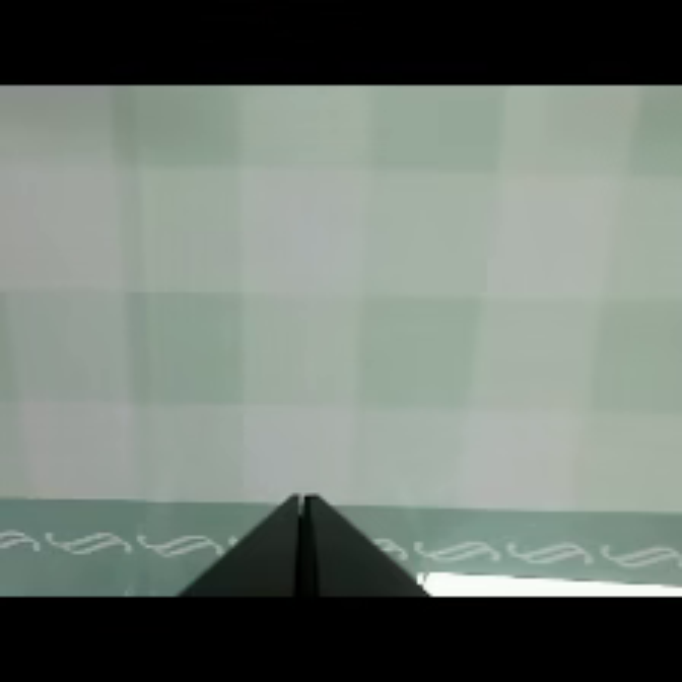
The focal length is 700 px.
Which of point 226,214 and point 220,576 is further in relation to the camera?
point 226,214

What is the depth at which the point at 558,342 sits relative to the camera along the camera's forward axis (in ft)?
0.835

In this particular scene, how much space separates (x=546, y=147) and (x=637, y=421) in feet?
0.358

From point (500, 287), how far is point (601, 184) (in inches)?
1.82

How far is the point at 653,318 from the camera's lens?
0.251 m

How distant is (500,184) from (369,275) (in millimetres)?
53

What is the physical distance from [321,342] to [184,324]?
0.050 metres

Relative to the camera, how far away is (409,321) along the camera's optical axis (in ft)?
0.827

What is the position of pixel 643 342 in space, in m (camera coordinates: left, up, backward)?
(-0.127, 0.013, -0.255)

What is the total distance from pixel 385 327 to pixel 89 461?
4.91 inches

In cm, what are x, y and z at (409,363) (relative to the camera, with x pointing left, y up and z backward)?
(-4.2, 0.6, -25.7)

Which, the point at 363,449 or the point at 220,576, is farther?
the point at 363,449

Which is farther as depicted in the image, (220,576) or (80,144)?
(80,144)

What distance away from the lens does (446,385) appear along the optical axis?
0.260 m

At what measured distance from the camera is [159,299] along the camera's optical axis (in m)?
0.250

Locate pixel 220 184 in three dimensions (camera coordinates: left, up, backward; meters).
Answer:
(0.025, 0.066, -0.235)

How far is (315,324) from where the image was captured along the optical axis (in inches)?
9.95

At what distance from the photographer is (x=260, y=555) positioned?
150mm

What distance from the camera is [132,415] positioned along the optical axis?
0.265 m

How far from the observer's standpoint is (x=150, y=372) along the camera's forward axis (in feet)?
0.851

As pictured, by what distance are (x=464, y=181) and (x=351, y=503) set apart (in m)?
0.128
